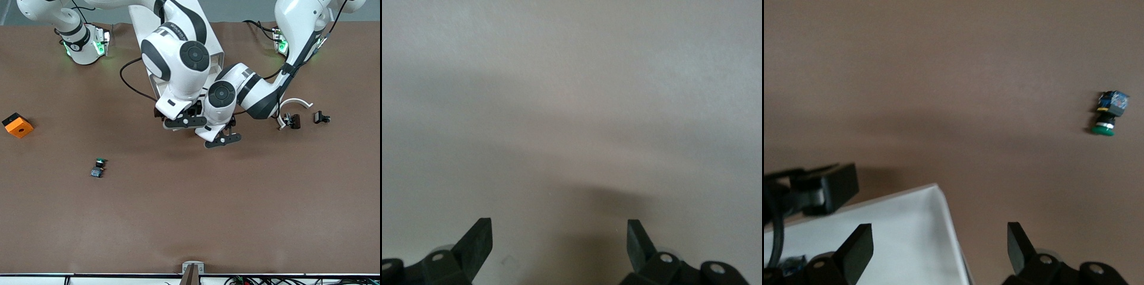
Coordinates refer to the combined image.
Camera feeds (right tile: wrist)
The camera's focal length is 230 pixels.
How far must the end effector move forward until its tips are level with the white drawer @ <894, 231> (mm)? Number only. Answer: 84
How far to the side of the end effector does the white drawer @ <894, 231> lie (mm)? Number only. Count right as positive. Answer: -55
